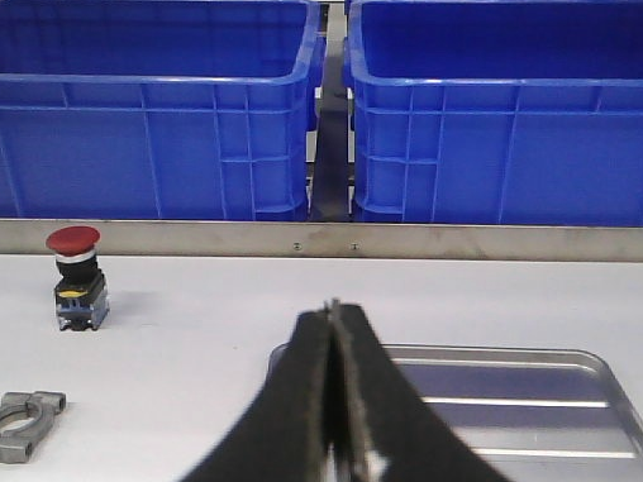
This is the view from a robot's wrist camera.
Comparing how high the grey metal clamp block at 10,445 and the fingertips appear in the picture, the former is lower.
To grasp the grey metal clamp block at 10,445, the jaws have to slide left.
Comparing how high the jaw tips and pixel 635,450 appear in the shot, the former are higher.
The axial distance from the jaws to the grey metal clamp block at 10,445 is 0.186 m.
